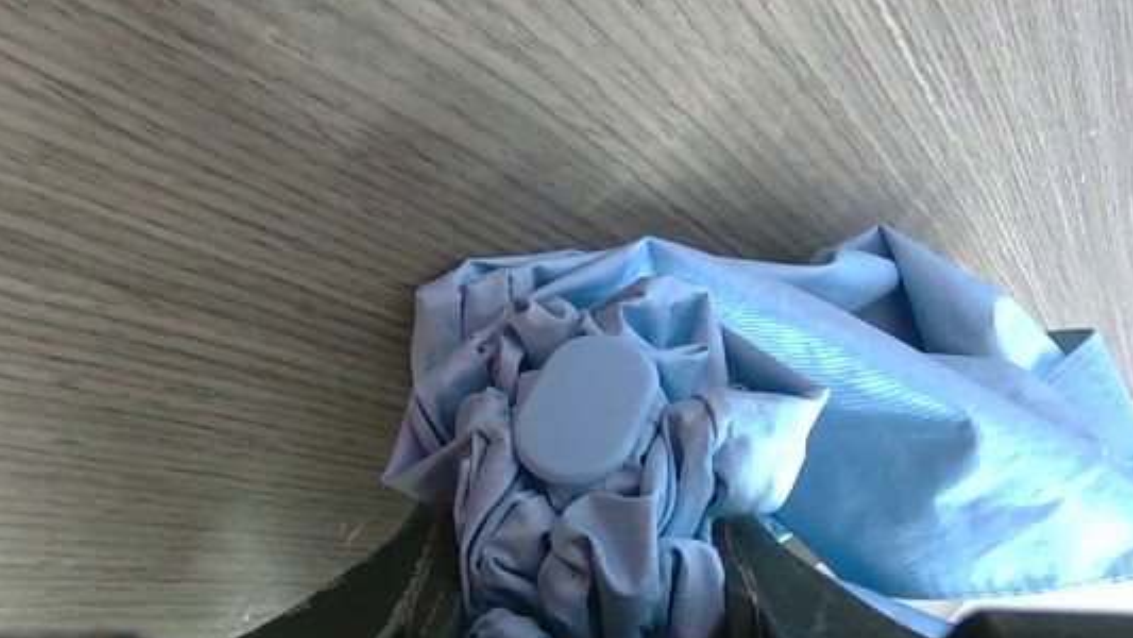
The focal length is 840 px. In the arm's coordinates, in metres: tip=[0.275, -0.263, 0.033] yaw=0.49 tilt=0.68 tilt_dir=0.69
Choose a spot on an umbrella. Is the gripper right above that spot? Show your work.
Umbrella: pixel (927, 451)
Going straight down, the gripper lands at: (512, 419)
Gap right in the picture: about 0.047 m
Gap up in the picture: about 0.010 m, after correcting for the viewing angle (in raw pixels, the point is below the landing spot)
Picture right, in the arm's axes = (cos(yaw), sin(yaw)) = (cos(0.49), sin(0.49)) = (0.882, 0.471)
Picture up, in the arm's axes = (-sin(yaw), cos(yaw)) = (-0.471, 0.882)
Move = gap right * picture right + gap up * picture up = 0.047 * (0.882, 0.471) + 0.010 * (-0.471, 0.882) = (0.037, 0.031) m
Target = tip + move = (0.275, -0.263) + (0.037, 0.031) = (0.312, -0.232) m
Distance to move = sqrt(0.037^2 + 0.031^2) = 0.048 m
Lined up (within 0.02 m)? 0.048 >= 0.02, so no
